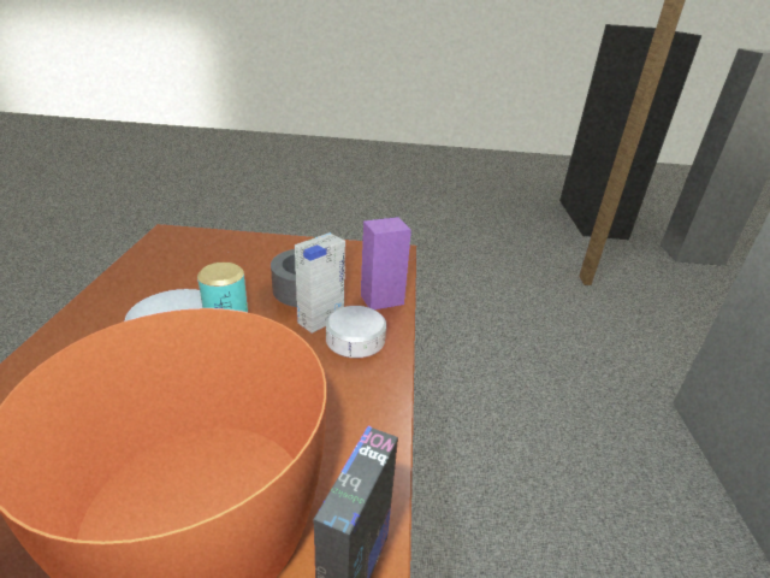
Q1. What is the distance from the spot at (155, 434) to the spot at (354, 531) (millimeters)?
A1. 300 millimeters.

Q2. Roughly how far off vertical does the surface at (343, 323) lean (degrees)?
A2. 90°.

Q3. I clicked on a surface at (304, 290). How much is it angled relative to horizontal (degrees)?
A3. 90°.

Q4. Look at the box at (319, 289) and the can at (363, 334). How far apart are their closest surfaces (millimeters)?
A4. 12 millimeters.

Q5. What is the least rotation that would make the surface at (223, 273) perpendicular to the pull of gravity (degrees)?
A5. 1°.

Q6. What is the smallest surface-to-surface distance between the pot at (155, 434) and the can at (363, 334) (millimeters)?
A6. 153 millimeters.

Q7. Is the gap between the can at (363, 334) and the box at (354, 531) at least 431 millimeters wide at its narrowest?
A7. No.

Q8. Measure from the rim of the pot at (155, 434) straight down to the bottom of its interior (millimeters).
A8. 149 millimeters.

